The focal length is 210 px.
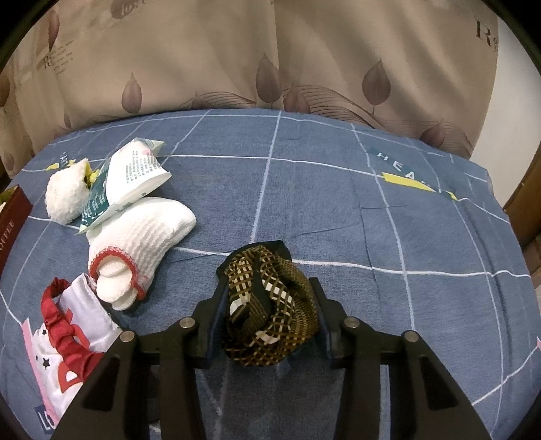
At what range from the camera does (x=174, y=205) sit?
0.15m

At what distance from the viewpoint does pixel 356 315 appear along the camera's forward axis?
0.377ft

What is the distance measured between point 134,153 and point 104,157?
157 millimetres

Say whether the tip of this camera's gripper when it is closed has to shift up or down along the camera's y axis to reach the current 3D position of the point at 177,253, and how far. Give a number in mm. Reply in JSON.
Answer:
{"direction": "up", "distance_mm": 20}

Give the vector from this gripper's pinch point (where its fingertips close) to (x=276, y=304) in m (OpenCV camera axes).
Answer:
(0.002, -0.003, -0.040)

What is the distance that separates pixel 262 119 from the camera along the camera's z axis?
0.29m

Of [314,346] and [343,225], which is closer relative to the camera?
[314,346]

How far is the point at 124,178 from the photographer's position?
0.421 feet

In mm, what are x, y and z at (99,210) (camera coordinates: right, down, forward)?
(-132, -15, 122)

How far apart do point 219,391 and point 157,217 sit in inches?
4.59

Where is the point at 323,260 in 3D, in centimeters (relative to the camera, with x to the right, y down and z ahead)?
(3.8, 2.1, 14.1)

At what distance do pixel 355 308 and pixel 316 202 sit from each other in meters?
0.10

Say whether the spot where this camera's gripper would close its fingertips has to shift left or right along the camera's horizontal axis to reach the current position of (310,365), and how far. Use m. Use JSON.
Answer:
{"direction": "right", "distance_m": 0.021}

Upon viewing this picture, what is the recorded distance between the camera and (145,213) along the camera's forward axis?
127mm

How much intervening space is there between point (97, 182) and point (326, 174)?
8.97 inches

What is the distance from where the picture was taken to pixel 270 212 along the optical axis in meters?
0.17

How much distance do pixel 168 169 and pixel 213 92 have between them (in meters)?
0.19

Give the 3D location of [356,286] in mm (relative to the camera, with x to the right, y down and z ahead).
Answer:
(59, 38, 128)

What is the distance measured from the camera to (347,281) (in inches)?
5.14

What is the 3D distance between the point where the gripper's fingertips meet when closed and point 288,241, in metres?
0.04

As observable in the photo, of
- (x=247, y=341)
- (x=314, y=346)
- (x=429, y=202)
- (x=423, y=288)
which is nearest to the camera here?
(x=247, y=341)

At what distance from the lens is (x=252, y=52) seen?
0.756ft

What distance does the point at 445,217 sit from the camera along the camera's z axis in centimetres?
17.9

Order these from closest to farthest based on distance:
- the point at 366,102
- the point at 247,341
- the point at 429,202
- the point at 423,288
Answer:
the point at 247,341 → the point at 423,288 → the point at 429,202 → the point at 366,102

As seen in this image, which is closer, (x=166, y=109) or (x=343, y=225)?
(x=343, y=225)

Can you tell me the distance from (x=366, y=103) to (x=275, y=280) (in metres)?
0.36

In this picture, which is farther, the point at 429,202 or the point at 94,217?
the point at 429,202
